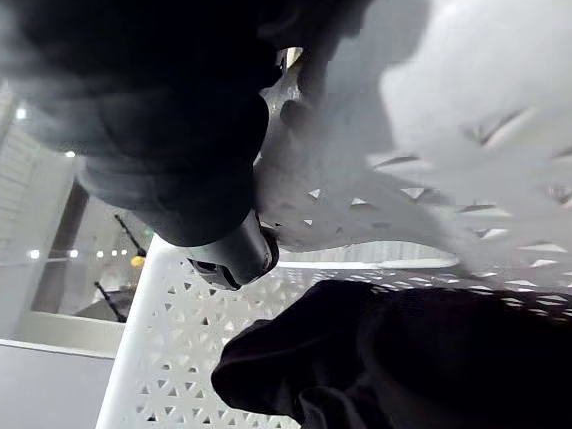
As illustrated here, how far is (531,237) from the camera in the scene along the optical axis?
70 millimetres

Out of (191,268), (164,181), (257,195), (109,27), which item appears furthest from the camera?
(191,268)

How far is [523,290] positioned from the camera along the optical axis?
0.10 m

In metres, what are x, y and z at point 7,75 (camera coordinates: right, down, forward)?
(-0.041, -0.020, 0.044)

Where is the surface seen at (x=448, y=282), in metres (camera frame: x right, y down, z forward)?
(0.062, 0.026, 0.114)

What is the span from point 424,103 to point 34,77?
2.30 inches

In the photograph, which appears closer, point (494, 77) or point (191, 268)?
point (494, 77)

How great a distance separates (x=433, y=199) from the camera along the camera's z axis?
2.73 inches

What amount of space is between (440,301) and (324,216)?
0.07 m

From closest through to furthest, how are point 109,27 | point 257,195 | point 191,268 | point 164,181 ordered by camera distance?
1. point 109,27
2. point 164,181
3. point 257,195
4. point 191,268

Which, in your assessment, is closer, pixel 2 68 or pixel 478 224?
pixel 2 68

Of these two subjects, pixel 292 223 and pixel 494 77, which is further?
pixel 292 223

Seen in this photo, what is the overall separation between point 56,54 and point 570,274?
119 millimetres

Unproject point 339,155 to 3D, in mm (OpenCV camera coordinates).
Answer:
(12, -13, 66)

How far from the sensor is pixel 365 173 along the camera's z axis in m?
0.07

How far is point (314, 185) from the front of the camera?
7.7cm

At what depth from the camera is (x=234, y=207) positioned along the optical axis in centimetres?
7.3

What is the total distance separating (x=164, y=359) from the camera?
0.606 feet

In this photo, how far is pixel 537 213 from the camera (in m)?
0.06

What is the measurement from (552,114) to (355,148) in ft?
0.10

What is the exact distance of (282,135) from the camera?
0.228 ft

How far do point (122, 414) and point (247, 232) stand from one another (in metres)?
0.16

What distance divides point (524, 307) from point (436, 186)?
3.45 inches
